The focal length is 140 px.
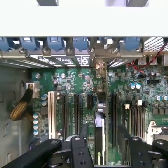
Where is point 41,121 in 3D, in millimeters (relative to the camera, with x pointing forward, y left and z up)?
(232, 70, -62)

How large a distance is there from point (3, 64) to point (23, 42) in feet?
0.211

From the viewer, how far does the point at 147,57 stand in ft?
0.697

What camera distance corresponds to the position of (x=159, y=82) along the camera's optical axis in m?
0.226

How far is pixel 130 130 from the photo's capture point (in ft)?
0.744

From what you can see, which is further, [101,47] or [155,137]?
[155,137]

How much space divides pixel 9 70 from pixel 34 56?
74mm

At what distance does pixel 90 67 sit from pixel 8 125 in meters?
0.142

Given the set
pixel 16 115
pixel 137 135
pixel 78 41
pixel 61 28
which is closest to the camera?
pixel 61 28

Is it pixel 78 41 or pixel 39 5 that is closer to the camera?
pixel 78 41

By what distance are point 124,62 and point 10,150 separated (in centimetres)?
18.2

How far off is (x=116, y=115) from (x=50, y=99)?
0.110m

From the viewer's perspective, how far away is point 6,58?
12.8cm

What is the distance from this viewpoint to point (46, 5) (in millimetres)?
228

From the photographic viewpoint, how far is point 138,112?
8.88 inches

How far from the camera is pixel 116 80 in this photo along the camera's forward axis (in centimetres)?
22.8

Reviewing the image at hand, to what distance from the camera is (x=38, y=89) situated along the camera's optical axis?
0.228 m

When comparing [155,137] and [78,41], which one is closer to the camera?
[78,41]

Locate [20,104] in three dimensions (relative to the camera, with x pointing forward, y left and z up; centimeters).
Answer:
(17.0, 7.6, -2.4)

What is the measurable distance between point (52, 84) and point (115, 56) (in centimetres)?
13.9

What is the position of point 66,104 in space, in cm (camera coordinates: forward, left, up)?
(22.9, 2.8, -3.4)

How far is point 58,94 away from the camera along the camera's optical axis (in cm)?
22.7

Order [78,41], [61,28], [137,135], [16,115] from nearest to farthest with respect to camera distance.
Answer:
[61,28]
[78,41]
[16,115]
[137,135]
